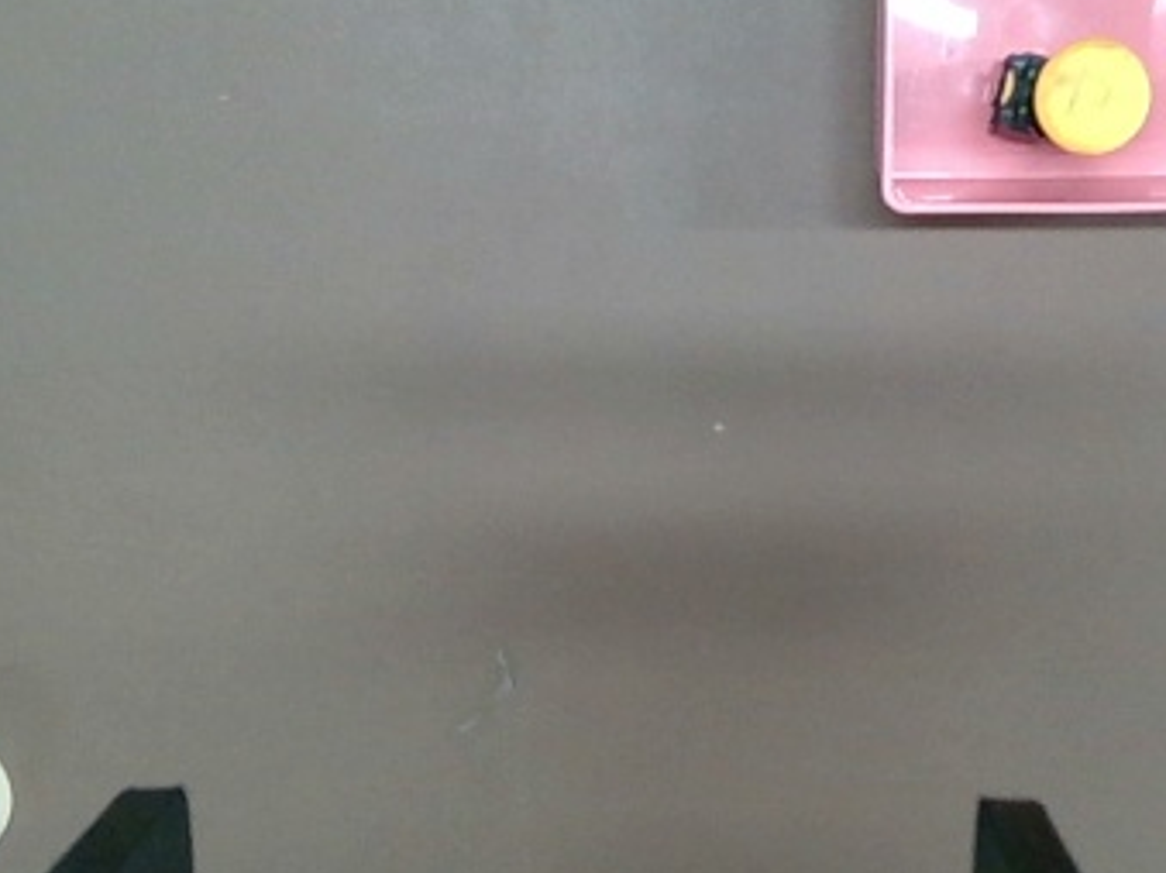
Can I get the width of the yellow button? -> approx. 0.039m
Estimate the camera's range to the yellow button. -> approx. 0.445m
